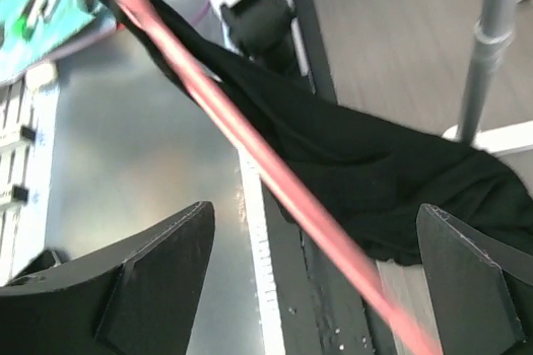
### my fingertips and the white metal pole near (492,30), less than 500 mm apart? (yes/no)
yes

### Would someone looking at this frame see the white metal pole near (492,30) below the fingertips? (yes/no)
no

